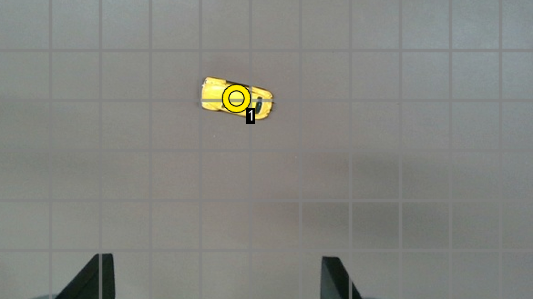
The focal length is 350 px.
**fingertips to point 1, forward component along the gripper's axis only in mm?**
353

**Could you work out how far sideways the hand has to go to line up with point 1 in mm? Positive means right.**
4

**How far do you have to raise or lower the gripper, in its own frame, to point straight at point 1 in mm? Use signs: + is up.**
73

